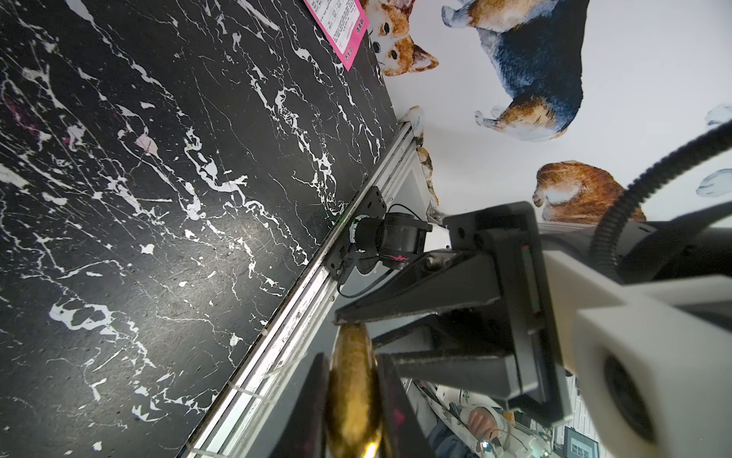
the depth at the spot at pixel (191, 177) in centimetres? Number only.
28.6
How far from the camera would you say the spot at pixel (175, 251) is in centimetres? Number only.
28.2
how far between the spot at pixel (415, 239) and the spot at pixel (573, 75)
(in centimetres) Number only.
36.2
